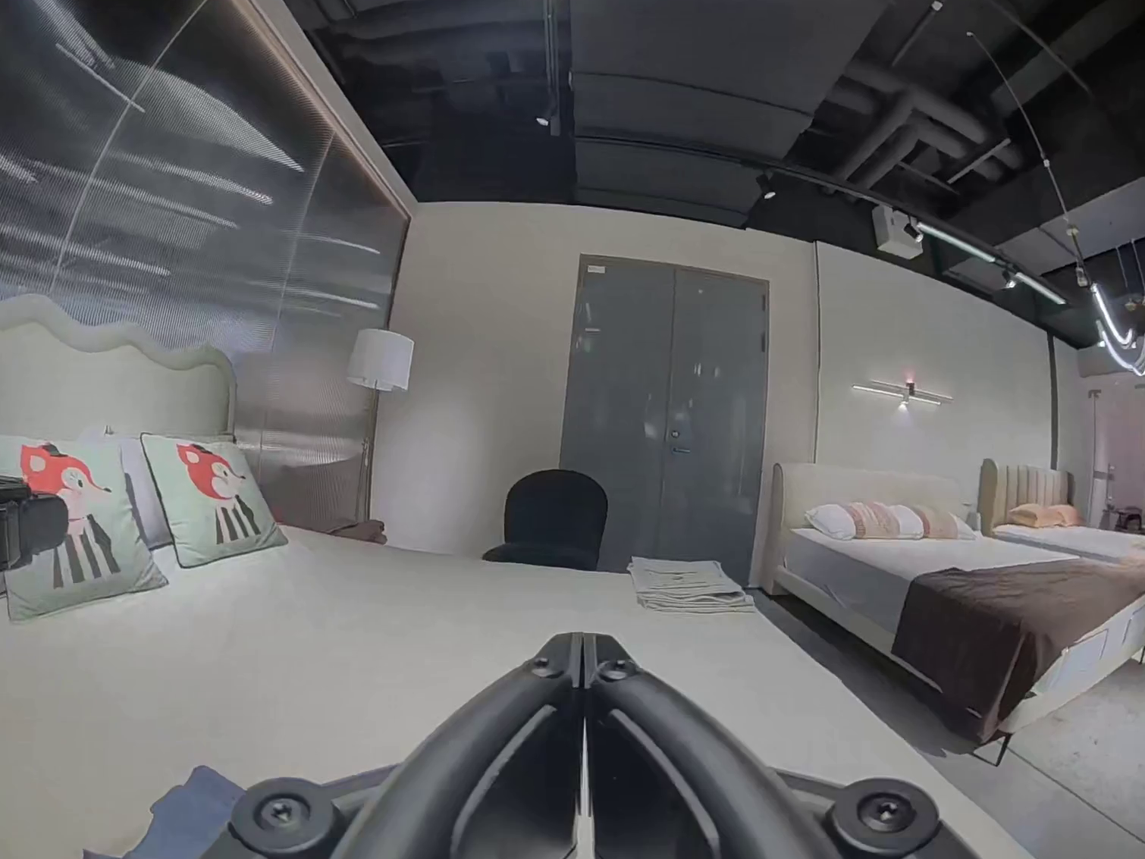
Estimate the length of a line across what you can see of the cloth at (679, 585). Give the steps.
Actual size ≈ 29.0 cm
Endpoints: (634, 583), (741, 588)
Size in pixels = sqrt((741 - 634)^2 + (588 - 583)^2) = 107 px
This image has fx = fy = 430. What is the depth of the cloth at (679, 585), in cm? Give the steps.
Depth = focal length * actual size / size in pixels = 430 * 29.0 / 107 = 116.5 cm
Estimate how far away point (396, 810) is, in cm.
4.6
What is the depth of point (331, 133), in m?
1.649
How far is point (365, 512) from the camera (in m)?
2.749
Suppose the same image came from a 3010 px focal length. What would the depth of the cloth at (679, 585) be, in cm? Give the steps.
Depth = focal length * actual size / size in pixels = 3010 * 29.0 / 107 = 815.8 cm
